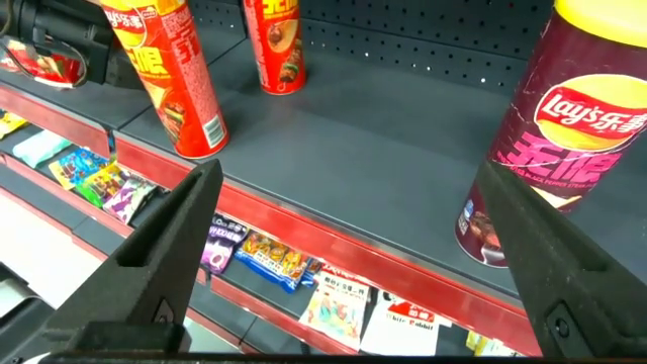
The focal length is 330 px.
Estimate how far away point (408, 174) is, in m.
0.36
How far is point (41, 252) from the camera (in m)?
1.41
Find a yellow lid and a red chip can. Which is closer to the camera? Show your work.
Yellow lid: pixel (612, 19), depth ≈ 14.1 cm
Red chip can: pixel (286, 81), depth ≈ 45.2 cm
Compare the depths: 14.1 < 45.2
Closer to the camera: yellow lid
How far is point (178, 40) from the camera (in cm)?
29.0
